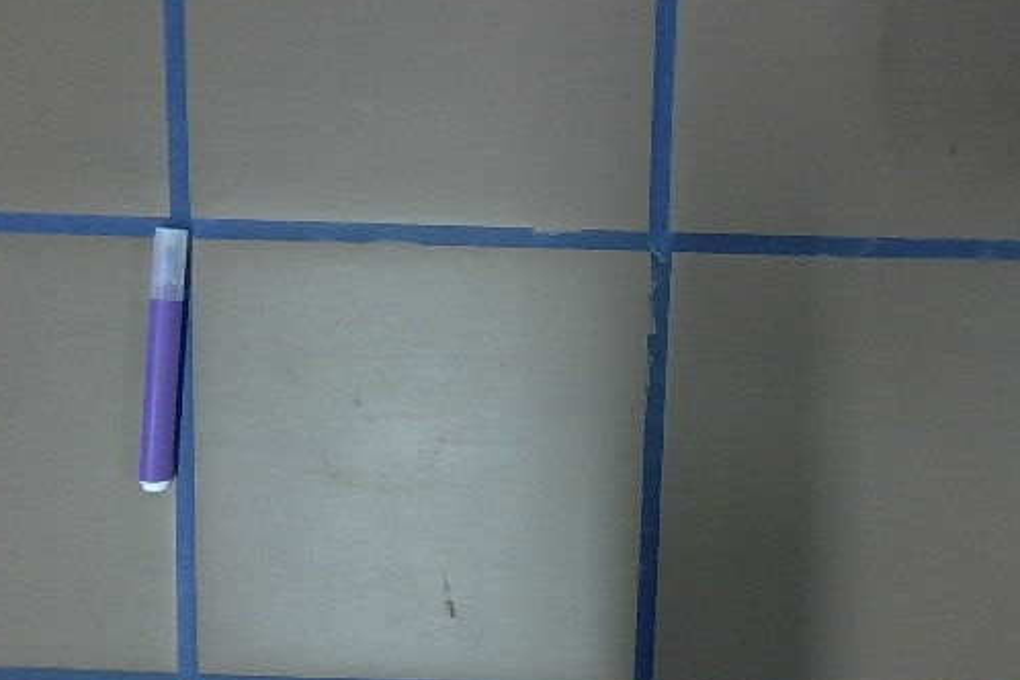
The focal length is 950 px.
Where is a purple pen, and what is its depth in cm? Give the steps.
Location: (158, 468)
Edges: (156, 491), (170, 231)
Size in the image = √((170 − 156)² + (491 − 231)²) = 260 px
True size ≈ 13.1 cm
Distance from the camera = focal length × true size / size in the image = 950 × 13.1 / 260 = 47.9 cm
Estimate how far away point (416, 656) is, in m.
0.505
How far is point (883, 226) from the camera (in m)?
0.476
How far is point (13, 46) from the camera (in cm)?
46.7
